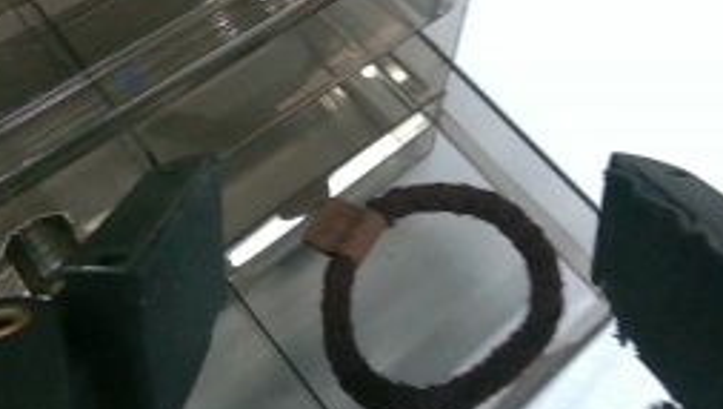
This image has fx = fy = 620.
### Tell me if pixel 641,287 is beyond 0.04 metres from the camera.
yes

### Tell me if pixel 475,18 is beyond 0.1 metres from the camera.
yes

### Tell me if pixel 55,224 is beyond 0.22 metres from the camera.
no

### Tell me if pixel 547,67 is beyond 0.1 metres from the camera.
yes

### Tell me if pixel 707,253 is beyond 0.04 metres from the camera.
yes

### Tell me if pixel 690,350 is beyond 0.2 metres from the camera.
no

